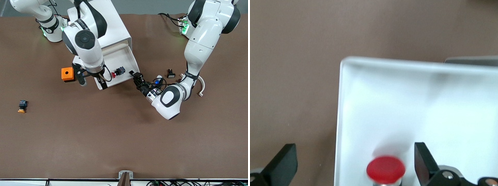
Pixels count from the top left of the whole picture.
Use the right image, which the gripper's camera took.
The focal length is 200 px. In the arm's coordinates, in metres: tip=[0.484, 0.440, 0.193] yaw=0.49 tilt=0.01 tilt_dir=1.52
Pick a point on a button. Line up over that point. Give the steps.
Button: pixel (385, 170)
Going straight down, the gripper lands at: (357, 126)
Error right in the picture: about 0.027 m
Error up in the picture: about -0.038 m
Picture right, in the arm's axes = (cos(yaw), sin(yaw)) = (cos(0.49), sin(0.49)) = (0.882, 0.471)
Picture up, in the arm's axes = (-sin(yaw), cos(yaw)) = (-0.471, 0.882)
Move = error right * picture right + error up * picture up = 0.027 * (0.882, 0.471) + (-0.038) * (-0.471, 0.882) = (0.042, -0.021) m
New position = tip + move = (0.484, 0.440) + (0.042, -0.021) = (0.526, 0.419) m
Length of the move = sqrt(0.042^2 + (-0.021)^2) = 0.047 m
Lined up before moving (within 0.02 m)? 0.047 >= 0.02, so no
